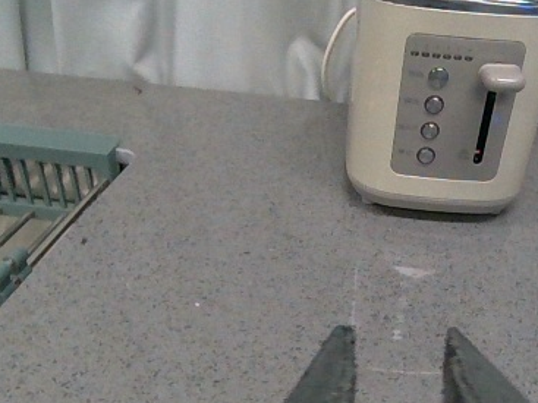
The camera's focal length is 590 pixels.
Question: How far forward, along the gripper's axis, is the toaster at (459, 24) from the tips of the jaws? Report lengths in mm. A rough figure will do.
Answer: 342

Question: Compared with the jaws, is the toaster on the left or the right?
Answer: right

